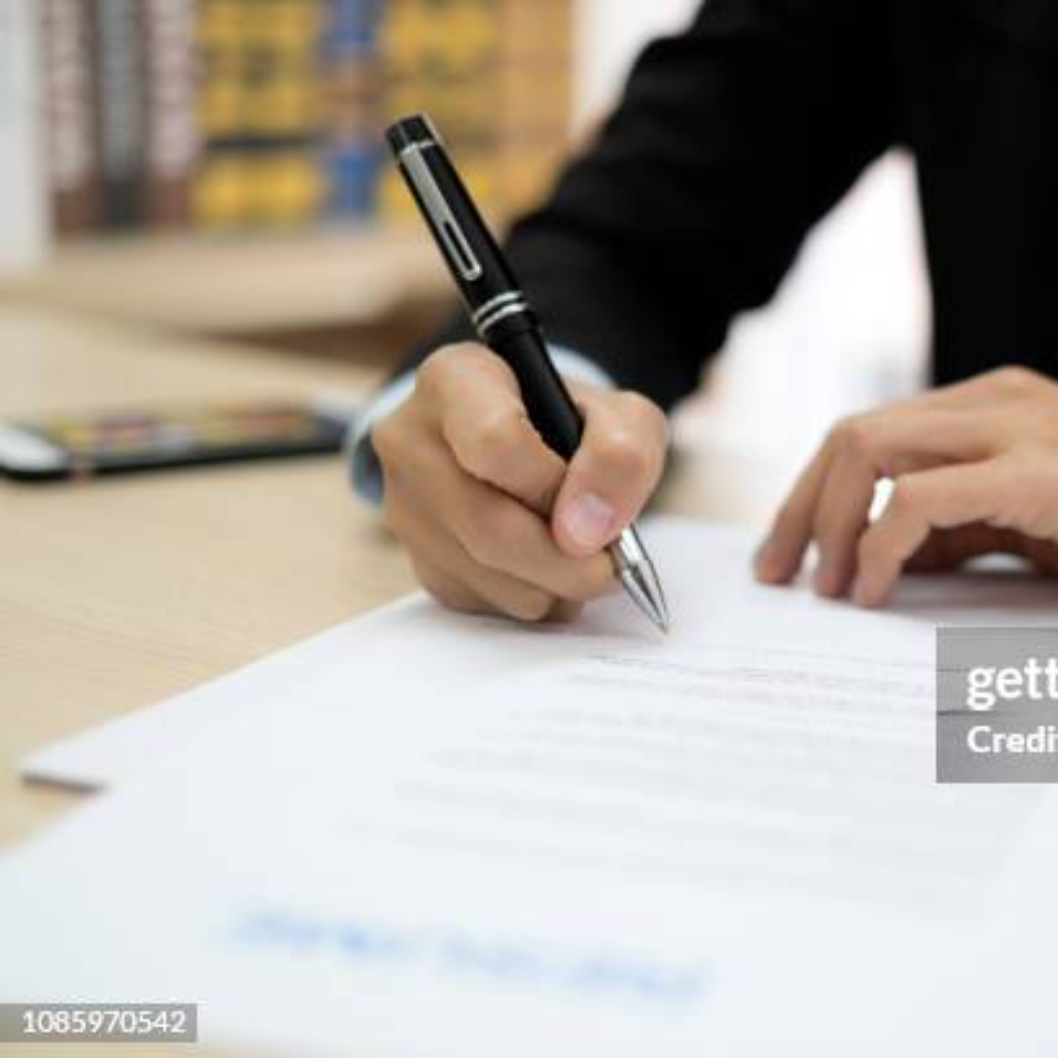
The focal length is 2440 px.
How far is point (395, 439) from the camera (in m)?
0.577
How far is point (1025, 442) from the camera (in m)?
0.576
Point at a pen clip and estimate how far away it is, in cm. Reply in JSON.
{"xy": [439, 213], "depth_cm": 56.9}
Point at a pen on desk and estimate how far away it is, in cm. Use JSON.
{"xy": [506, 322], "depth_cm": 56.3}
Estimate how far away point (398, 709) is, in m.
0.496
